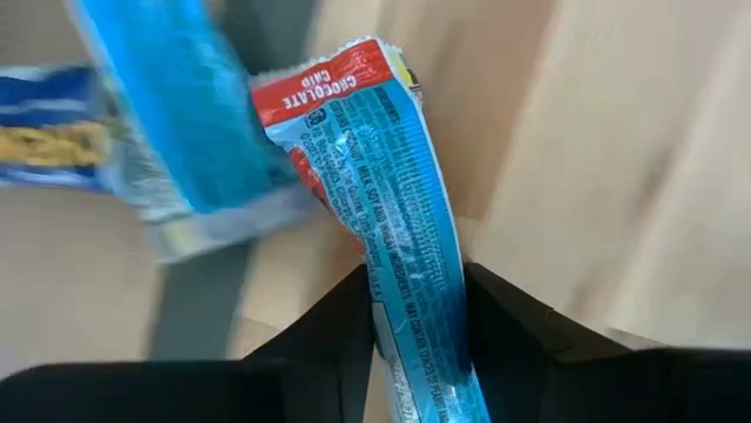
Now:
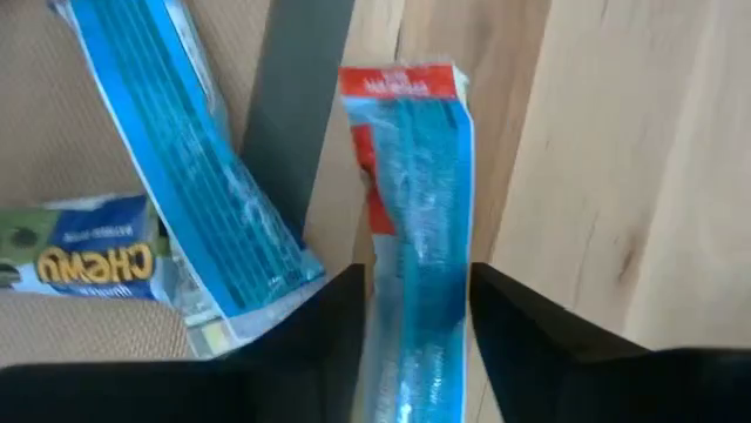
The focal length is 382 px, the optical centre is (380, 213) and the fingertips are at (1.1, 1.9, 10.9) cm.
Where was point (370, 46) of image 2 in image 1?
out of view
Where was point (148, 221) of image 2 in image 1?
[97, 96]
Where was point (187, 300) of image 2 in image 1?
[148, 189]
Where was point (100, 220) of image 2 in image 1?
[41, 92]
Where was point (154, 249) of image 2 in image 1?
[108, 130]
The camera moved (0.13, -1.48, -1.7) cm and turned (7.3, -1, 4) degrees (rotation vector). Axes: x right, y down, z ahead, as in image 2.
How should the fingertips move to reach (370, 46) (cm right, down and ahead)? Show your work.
Same point in image 1: out of view, so can't triangulate
Depth ≈ 12.8 cm
Right of the camera = (x - centre x) × depth / focal length = (370 - 380) × 12.8 / 382 = -0.3 cm
Down from the camera = (y - centre y) × depth / focal length = (46 - 213) × 12.8 / 382 = -5.6 cm
Offset = (right, down, depth) - fingertips = (-0.3, -5.6, 12.8) - (1.1, 1.9, 10.9) = (-1.4, -7.5, 1.9) cm
Between the fingers? no
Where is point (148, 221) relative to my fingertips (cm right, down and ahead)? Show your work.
Same point in image 1: (97, 96)
Lens distortion: small
With the camera's turn undone = (97, 96) rotated by (-7.3, 1, -4) degrees = (109, 167)
Shift in y = 167 - 221 = -54 px
Pixels from centre = 167 - 213 = -46 px
Depth = (focal length × move down - pixels from centre × move ahead) / shift = (382 × (-1.48) - (-46) × (-1.7)) / (-54) = (-565.36 - 78.2) / (-54) = -643.56 / (-54) = 11.9 cm
Right of the camera = (x - centre x) × depth / focal length = (148 - 380) × 11.9 / 382 = -7.2 cm
Down from the camera = (y - centre y) × depth / focal length = (221 - 213) × 11.9 / 382 = 0.2 cm
Offset = (right, down, depth) - fingertips = (-7.2, 0.2, 11.9) - (1.1, 1.9, 10.9) = (-8.3, -1.7, 1.0) cm
Between the fingers? no
